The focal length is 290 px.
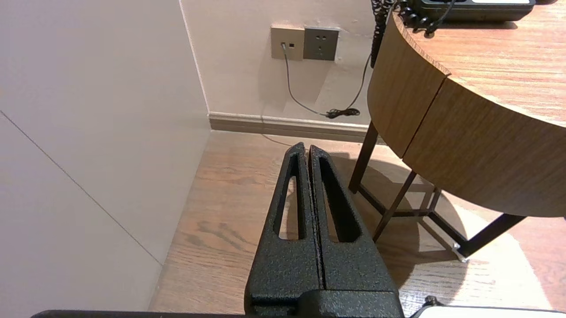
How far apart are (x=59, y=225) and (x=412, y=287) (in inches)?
32.75

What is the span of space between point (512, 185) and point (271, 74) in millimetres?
816

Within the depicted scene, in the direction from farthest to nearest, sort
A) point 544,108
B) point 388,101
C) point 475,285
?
point 475,285
point 388,101
point 544,108

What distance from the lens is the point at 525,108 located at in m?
0.298

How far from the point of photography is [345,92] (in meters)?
1.046

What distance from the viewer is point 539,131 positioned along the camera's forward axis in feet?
0.965

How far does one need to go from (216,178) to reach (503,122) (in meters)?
0.901

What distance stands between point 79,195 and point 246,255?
57.0 centimetres

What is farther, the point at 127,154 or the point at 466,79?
the point at 127,154

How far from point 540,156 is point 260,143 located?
943mm

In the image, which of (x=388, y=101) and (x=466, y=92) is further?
(x=388, y=101)

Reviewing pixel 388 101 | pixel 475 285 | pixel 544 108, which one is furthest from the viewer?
pixel 475 285

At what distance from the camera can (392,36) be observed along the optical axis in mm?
408

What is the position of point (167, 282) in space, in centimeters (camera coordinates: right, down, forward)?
(-33.1, 34.1, 81.6)

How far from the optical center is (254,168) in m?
1.084

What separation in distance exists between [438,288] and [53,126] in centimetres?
93.4

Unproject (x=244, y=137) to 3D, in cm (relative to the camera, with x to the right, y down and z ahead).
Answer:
(-16.3, -10.8, 120.1)

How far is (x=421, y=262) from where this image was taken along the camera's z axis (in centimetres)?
84.8

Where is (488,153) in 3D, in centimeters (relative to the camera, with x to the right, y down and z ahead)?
(24.6, -1.1, 34.2)

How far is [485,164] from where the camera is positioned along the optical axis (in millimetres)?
354

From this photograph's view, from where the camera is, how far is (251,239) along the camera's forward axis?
2.964 ft

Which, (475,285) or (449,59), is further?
(475,285)

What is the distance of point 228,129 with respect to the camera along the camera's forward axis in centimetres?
124.1
